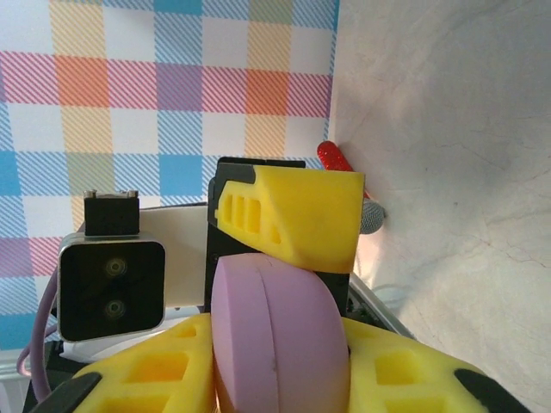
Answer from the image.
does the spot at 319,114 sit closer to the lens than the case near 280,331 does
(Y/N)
N
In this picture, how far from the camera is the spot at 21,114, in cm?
62.2 cm
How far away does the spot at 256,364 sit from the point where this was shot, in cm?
6.3 cm
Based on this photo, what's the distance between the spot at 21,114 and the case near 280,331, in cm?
75.1 cm
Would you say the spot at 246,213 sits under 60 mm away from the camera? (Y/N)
N
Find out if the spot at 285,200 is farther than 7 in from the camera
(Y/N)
N
